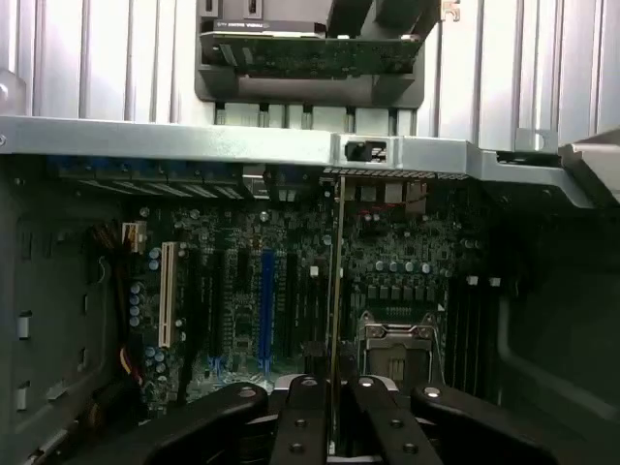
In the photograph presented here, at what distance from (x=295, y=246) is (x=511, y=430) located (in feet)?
0.843

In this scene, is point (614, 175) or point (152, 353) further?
point (152, 353)

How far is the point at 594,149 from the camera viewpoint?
0.195 m

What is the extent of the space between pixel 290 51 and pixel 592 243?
9.65 inches

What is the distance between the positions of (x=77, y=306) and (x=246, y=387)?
0.208 meters

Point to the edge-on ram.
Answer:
(335, 282)

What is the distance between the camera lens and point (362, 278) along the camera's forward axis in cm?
33.6

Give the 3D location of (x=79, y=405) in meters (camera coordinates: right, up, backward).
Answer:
(-0.159, -0.117, -0.262)

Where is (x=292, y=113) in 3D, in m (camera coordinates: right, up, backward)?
(-0.015, 0.113, -0.348)

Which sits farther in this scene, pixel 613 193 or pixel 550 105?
pixel 550 105

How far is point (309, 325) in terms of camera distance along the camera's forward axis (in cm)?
33.2

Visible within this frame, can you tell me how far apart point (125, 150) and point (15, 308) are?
10.4cm

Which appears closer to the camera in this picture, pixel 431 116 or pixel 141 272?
pixel 141 272

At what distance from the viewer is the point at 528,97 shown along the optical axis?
1.194 ft

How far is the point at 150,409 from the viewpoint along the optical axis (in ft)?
1.065

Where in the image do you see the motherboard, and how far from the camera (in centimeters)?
[241,290], 32.9 centimeters

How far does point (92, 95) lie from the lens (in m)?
0.332

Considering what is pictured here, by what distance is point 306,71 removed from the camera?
1.030 ft

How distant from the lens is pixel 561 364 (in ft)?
0.883
